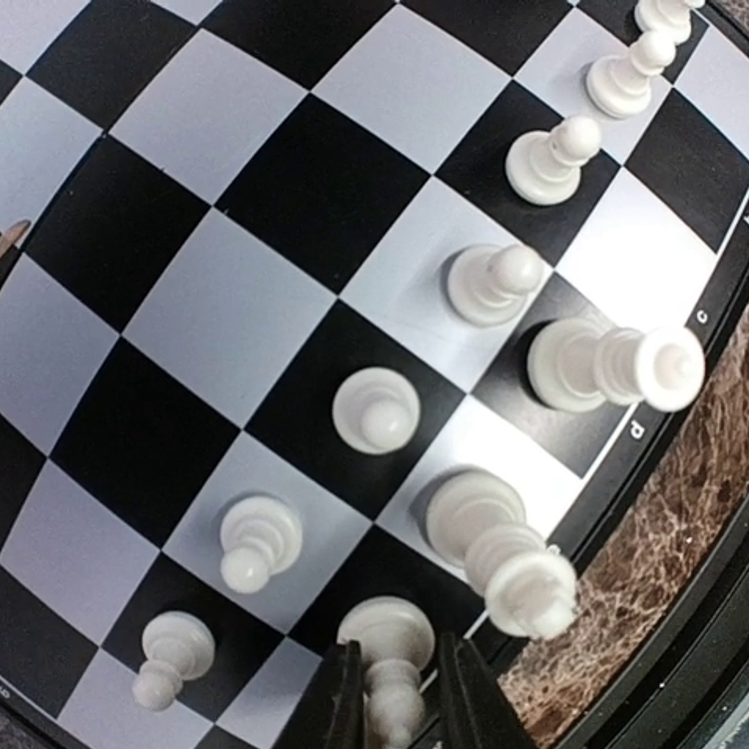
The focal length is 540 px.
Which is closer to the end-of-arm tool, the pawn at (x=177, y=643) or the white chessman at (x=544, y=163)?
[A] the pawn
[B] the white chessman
A
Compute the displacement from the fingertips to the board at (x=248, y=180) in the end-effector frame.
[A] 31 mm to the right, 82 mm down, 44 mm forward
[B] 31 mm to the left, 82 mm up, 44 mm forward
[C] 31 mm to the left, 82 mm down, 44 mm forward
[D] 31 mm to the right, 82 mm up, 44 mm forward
B
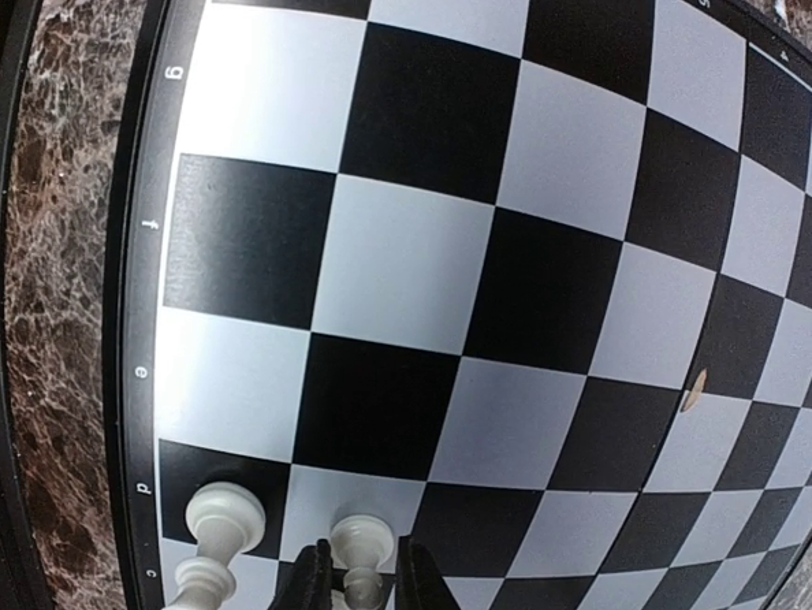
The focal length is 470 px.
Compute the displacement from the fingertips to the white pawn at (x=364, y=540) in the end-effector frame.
0 mm to the right, 0 mm up, 7 mm forward
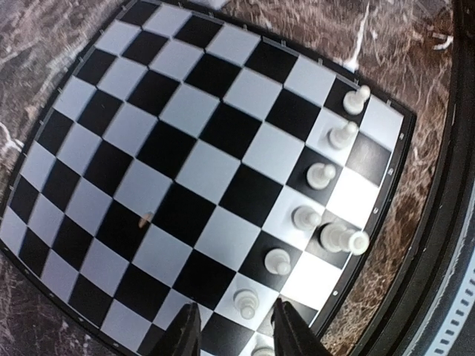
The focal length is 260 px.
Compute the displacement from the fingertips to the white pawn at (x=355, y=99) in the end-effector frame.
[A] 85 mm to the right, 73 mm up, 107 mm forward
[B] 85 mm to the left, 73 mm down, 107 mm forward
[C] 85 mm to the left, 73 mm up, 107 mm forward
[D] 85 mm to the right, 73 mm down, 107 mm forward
A
